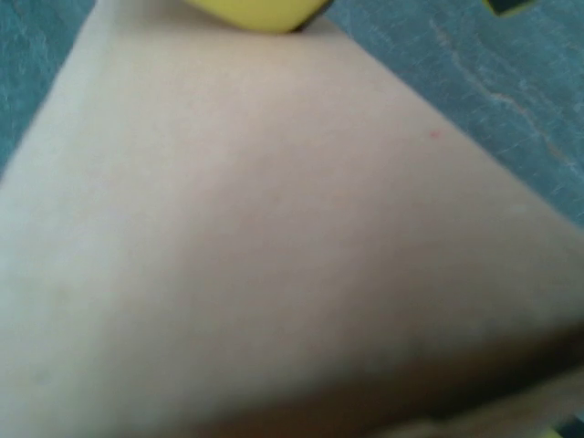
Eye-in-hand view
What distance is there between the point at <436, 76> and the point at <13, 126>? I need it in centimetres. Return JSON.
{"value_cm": 34}
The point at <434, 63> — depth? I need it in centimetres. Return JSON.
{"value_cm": 31}
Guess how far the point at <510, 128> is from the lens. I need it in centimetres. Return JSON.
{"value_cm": 29}
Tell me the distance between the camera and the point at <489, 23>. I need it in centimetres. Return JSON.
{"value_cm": 33}
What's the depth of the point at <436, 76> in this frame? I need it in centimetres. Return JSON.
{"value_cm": 31}
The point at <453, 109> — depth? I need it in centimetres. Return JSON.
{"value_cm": 29}
